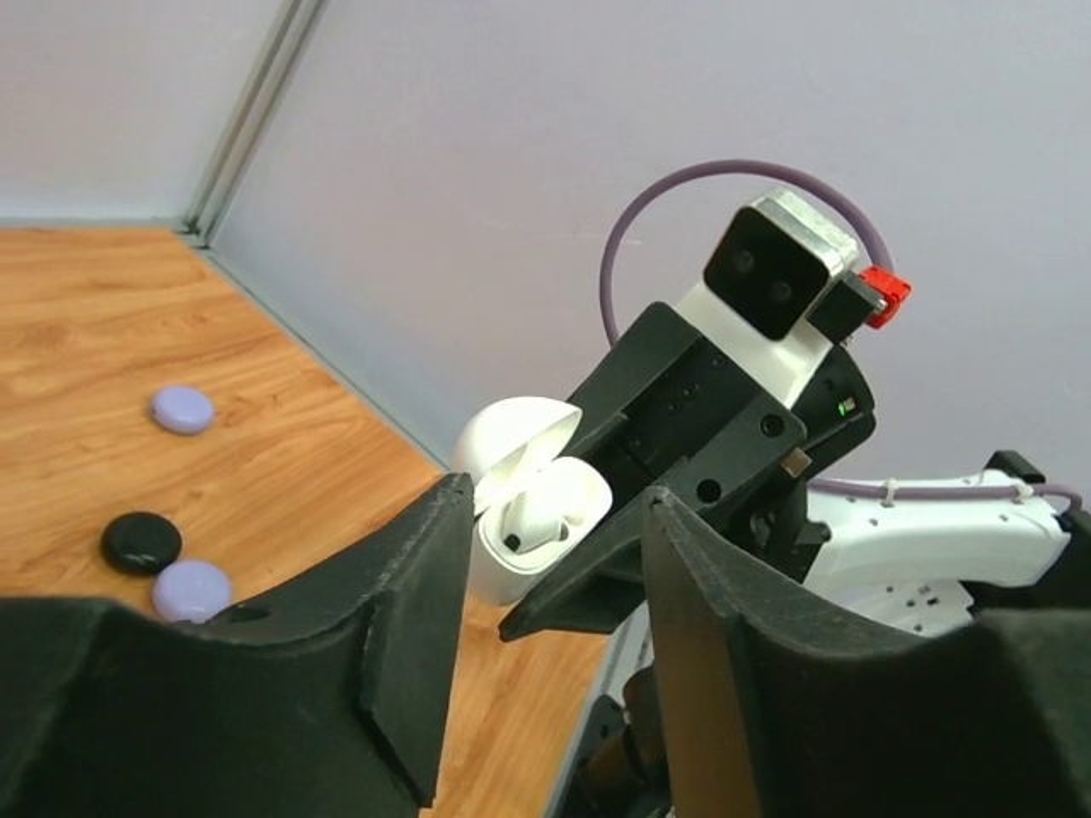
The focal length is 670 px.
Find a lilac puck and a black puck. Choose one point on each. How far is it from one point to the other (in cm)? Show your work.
Lilac puck: at (191, 592), depth ≈ 44.1 cm
Black puck: at (142, 541), depth ≈ 44.7 cm
Offset across the image ≈ 5.0 cm
Depth offset = 44.7 - 44.1 = 0.6 cm
Straight-line distance = √(offset across the image² + depth offset²) = √(5.0² + 0.6²) = 5.0 cm
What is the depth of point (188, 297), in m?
0.716
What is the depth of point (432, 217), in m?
0.792
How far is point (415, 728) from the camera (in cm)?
10.3
